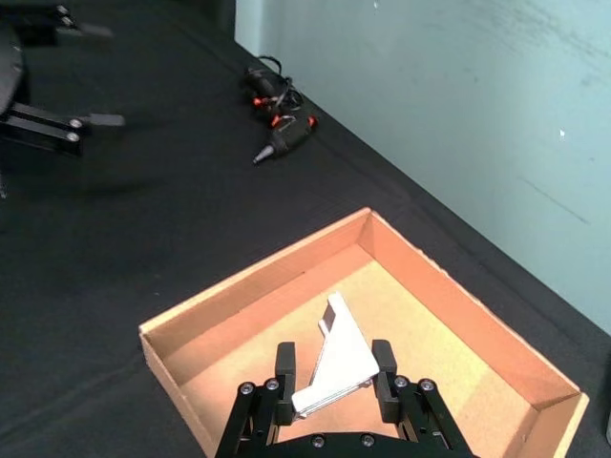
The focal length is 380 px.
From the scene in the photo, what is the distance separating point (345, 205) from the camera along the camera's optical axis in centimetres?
37.7

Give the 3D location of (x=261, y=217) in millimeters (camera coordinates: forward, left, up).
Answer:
(339, 39, 12)

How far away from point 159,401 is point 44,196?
0.19 meters

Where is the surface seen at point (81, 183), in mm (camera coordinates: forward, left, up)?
(315, 189, 39)

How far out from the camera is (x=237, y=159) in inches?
15.25

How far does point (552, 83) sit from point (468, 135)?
0.474ft

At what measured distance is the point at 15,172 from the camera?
0.31 m

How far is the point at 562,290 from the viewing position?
618 mm

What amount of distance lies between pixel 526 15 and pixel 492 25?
48 mm

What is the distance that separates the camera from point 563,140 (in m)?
0.54

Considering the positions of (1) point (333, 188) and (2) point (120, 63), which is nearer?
(1) point (333, 188)

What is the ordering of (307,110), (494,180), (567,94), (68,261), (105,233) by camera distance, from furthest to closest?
(494,180)
(567,94)
(307,110)
(105,233)
(68,261)

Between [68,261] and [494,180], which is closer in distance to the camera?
[68,261]

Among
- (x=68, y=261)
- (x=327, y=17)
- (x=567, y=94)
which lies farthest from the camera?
(x=327, y=17)

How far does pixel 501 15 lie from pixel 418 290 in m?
0.48

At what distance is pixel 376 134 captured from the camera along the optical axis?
0.80m

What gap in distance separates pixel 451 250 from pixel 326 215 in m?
0.13

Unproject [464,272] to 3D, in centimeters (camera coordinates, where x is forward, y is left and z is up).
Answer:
(35.1, -15.0, -4.0)

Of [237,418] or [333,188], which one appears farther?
[333,188]

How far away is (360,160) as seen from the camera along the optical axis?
43.9 centimetres

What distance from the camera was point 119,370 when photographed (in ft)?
0.73

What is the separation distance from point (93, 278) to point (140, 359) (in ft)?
0.23

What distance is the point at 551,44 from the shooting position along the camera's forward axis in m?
0.51
